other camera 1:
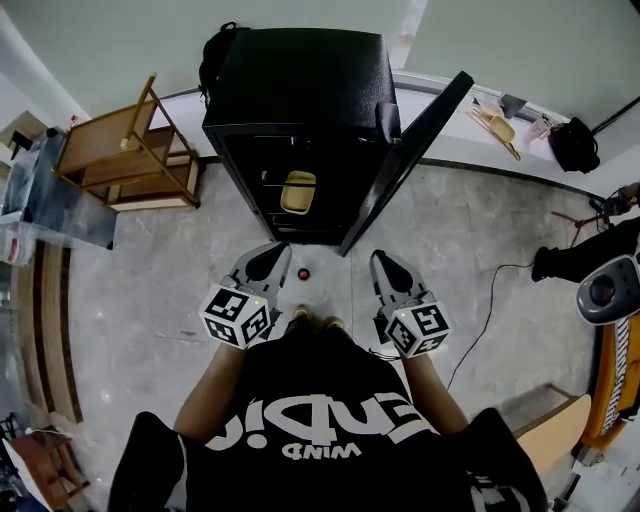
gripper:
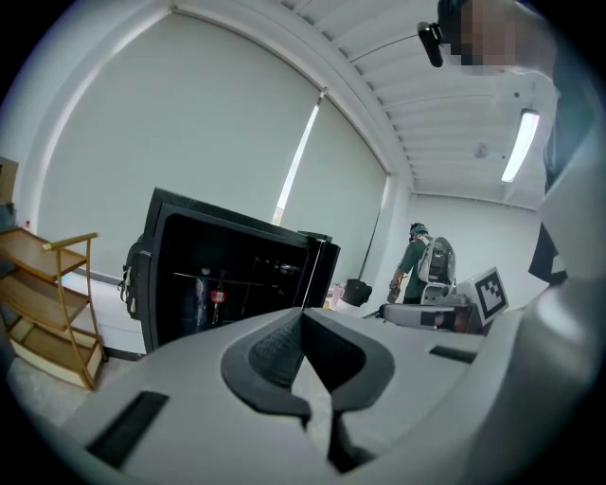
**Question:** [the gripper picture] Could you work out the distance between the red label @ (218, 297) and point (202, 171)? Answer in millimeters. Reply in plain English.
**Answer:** 741 millimetres

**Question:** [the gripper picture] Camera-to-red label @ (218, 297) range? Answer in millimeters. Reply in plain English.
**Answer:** Its depth is about 475 millimetres.

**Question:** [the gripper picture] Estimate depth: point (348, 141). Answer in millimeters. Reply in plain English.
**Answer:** Somewhere near 1471 millimetres.

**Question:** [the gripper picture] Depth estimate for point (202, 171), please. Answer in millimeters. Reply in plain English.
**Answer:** 718 millimetres.

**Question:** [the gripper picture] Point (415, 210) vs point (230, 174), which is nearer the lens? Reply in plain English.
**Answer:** It looks like point (230, 174) is nearer.

